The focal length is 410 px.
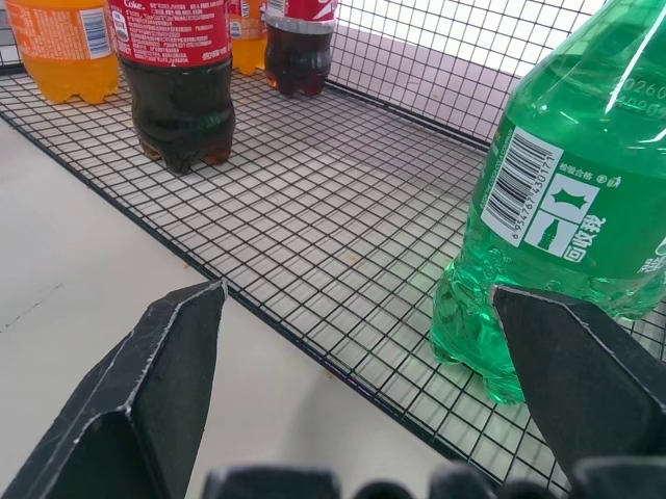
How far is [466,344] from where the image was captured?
16.7cm

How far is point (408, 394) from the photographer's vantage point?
0.16 m

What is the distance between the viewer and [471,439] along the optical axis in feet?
0.50

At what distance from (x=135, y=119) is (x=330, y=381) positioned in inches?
7.82

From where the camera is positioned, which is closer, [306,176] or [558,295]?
[558,295]

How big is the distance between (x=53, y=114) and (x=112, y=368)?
0.32 m

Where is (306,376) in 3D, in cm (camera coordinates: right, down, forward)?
(-0.8, 5.0, 16.2)

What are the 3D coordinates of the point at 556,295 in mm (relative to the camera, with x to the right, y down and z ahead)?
(47, 10, 85)

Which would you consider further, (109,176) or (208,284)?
(109,176)

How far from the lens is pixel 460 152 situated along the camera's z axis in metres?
0.35

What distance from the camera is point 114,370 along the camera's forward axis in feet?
0.20

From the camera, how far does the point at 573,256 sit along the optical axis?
11.6cm

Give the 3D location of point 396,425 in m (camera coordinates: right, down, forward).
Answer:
(0.026, 0.065, 0.151)

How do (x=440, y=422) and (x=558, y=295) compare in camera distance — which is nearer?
(x=558, y=295)

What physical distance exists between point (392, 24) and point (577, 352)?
1.327ft

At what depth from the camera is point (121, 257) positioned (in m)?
0.20

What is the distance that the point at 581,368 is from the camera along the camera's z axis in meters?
0.07

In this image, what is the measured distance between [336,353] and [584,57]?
13.2 centimetres

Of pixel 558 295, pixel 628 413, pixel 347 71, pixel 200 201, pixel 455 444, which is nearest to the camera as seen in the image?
pixel 628 413

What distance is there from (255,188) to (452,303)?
0.483 feet

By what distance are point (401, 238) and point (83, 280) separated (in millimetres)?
167

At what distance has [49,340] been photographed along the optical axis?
15.8cm

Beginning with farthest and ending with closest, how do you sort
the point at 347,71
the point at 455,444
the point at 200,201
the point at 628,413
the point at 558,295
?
the point at 347,71, the point at 200,201, the point at 455,444, the point at 558,295, the point at 628,413
